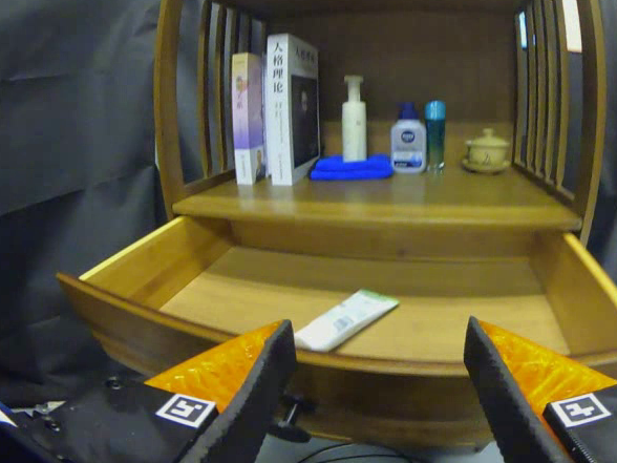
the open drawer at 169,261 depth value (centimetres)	43.8
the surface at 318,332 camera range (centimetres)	34.3
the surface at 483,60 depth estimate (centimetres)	52.7
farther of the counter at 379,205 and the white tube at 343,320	counter
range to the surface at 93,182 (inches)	33.4
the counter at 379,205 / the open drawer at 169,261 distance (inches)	11.5
